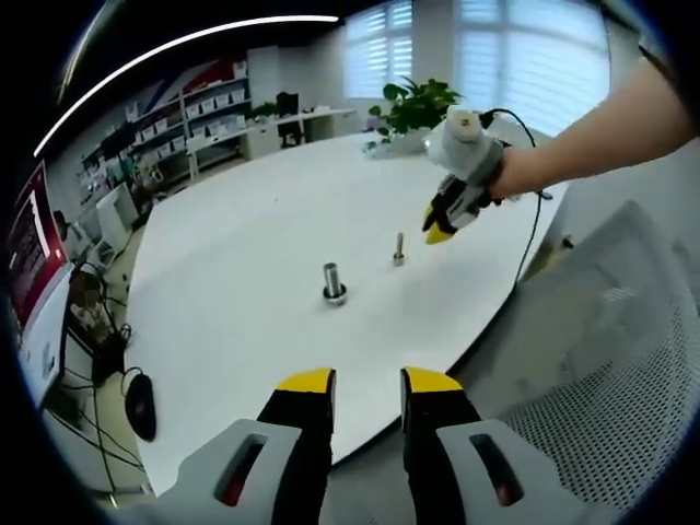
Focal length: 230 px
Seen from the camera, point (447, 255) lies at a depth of 0.42 meters.
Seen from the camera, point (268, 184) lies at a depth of 0.72 meters.
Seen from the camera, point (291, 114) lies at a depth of 2.94 meters.
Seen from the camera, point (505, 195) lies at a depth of 0.24 meters.
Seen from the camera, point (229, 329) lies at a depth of 0.31 meters.
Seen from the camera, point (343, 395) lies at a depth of 0.25 meters.
